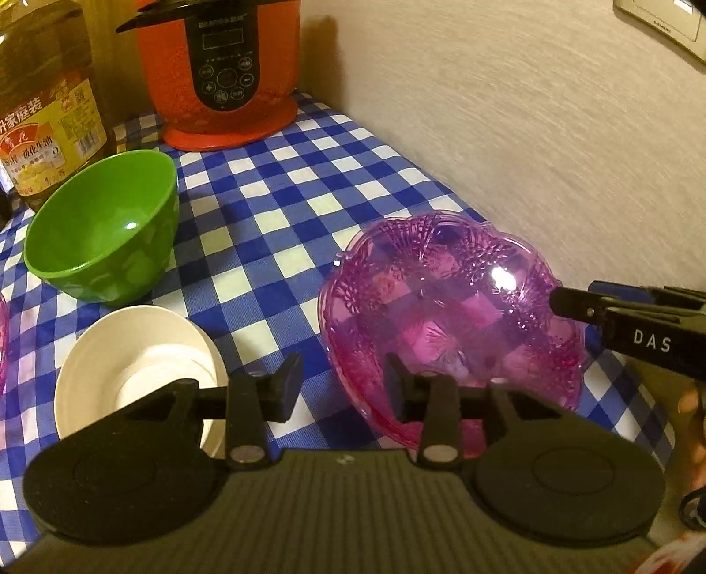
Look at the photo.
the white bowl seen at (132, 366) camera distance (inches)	8
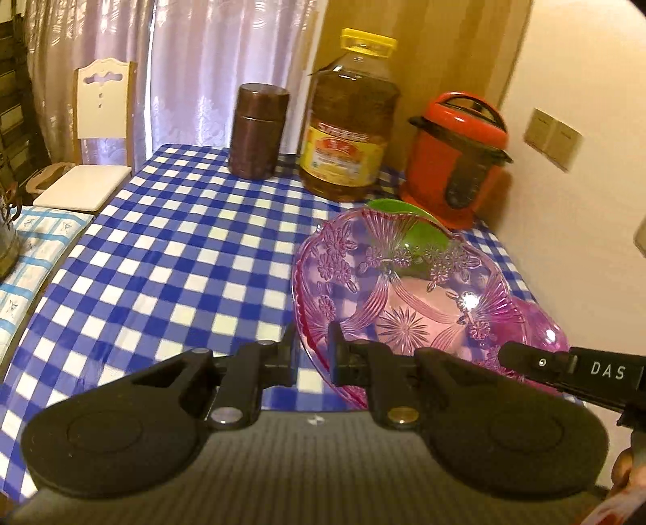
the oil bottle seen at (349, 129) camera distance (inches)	20
